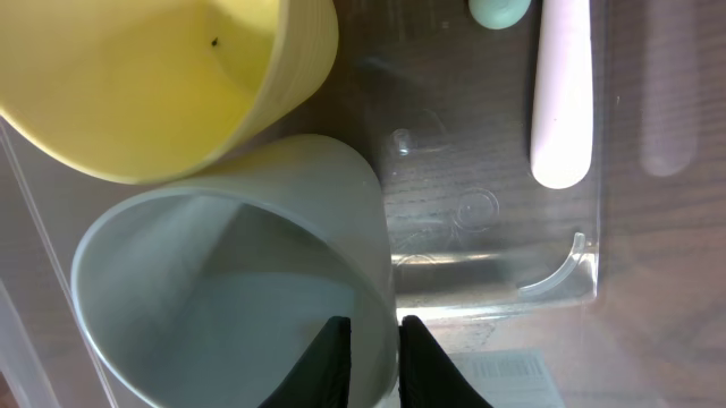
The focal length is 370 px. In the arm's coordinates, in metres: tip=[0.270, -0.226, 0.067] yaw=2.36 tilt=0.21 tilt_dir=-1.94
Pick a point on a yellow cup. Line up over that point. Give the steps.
Yellow cup: at (104, 100)
Spot straight below the gripper: (378, 235)
Error right in the picture ~ -0.068 m
Error up in the picture ~ 0.059 m
Picture right, in the arm's axes = (cos(yaw), sin(yaw)) = (cos(2.36), sin(2.36)) = (-0.710, 0.704)
Picture up, in the arm's axes = (-sin(yaw), cos(yaw)) = (-0.704, -0.710)
Move = error right * picture right + error up * picture up = -0.068 * (-0.710, 0.704) + 0.059 * (-0.704, -0.710) = (0.007, -0.090) m
New position = tip + move = (0.270, -0.226) + (0.007, -0.090) = (0.277, -0.316) m
Length of the move = sqrt(0.007**2 + (-0.090)**2) = 0.090 m
Lined up already (within 0.02 m)? 0.090 >= 0.02, so no
